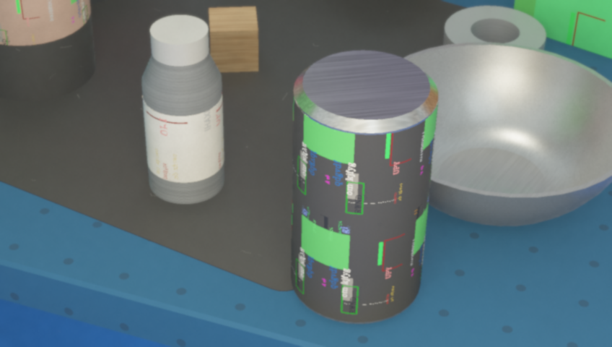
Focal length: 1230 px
- Estimate the distance that separates the block at <234, 38> and the bowl at <516, 132>.
a: 8.9 centimetres
b: 18.7 centimetres
- b: 18.7 centimetres
- Which has the larger distance to the camera, the can at <361, 184> or the block at <234, 38>?
a: the block
b: the can
- a: the block
- In this picture, how far from the camera is the bowl at <516, 132>?
a: 36.2 centimetres
b: 72.8 centimetres
c: 18.0 centimetres
- b: 72.8 centimetres
- Camera distance of the spot at pixel <566, 328>?
a: 61.0 centimetres
b: 39.0 centimetres
c: 95.4 centimetres
- a: 61.0 centimetres
- what's the real distance the bottle at <183, 113> to the spot at pixel <54, 118>
a: 13.3 centimetres
b: 9.2 centimetres
- a: 13.3 centimetres
- Quick one: the spot at pixel <369, 39> or the bottle at <183, 113>, which is farther out from the camera?
a: the spot at pixel <369, 39>
b: the bottle at <183, 113>
- a: the spot at pixel <369, 39>
- Is the spot at pixel <313, 100> in excess of 30 centimetres from the lens?
a: Yes
b: No
- a: Yes
- Compute the depth of the spot at pixel <54, 118> in camera coordinates.
a: 34.6 centimetres
b: 50.8 centimetres
c: 74.7 centimetres
- c: 74.7 centimetres
